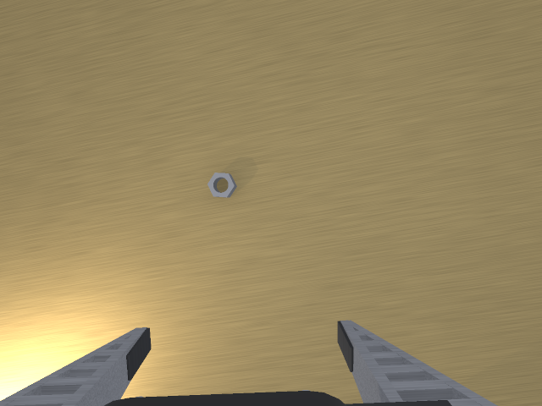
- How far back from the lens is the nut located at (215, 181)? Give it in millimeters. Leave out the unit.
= 250
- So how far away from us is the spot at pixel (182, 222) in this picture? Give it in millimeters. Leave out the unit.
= 260
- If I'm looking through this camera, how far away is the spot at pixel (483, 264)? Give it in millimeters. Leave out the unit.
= 236
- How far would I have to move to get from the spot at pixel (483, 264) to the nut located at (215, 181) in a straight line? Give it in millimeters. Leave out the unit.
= 218
